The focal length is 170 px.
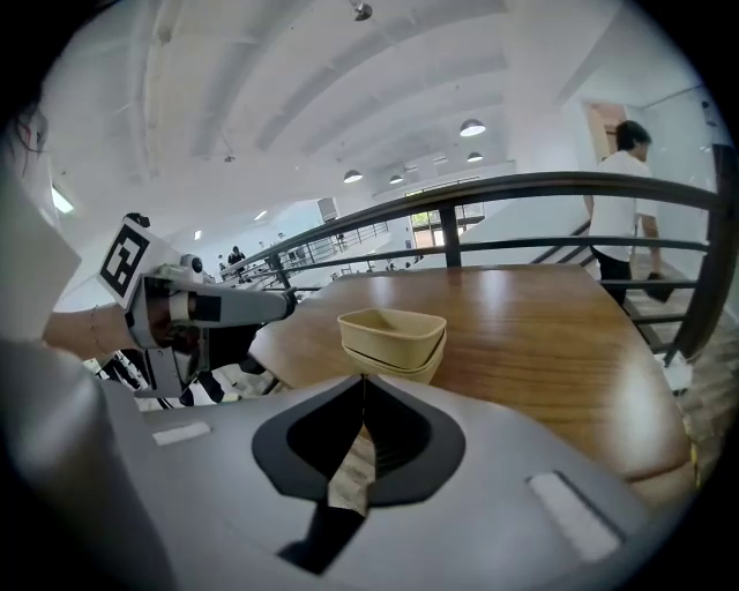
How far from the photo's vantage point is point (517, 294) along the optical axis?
1.152 feet

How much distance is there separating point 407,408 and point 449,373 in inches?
8.58

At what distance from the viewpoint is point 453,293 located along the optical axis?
455 millimetres

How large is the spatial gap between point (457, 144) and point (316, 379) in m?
6.126

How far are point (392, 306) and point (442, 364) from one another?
0.243 metres

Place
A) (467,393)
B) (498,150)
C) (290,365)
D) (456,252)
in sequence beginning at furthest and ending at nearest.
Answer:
(498,150) → (456,252) → (290,365) → (467,393)

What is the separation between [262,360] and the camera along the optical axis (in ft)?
1.333

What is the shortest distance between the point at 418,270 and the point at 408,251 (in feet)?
0.428

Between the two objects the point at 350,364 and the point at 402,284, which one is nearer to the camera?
the point at 350,364

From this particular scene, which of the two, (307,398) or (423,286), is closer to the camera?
(307,398)

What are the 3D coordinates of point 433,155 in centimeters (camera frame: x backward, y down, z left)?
(-431.2, -412.1, -199.2)

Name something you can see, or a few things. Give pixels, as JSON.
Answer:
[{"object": "person", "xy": [622, 209]}]

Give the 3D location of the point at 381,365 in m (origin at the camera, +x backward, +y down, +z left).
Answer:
(-0.240, 0.106, -0.020)

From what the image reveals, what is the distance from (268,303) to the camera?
0.447ft

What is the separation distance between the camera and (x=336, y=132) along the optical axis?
327.2 cm

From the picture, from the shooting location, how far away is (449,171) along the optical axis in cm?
463.3

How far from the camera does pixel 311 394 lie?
79 mm

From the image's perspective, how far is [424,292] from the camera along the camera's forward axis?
508mm
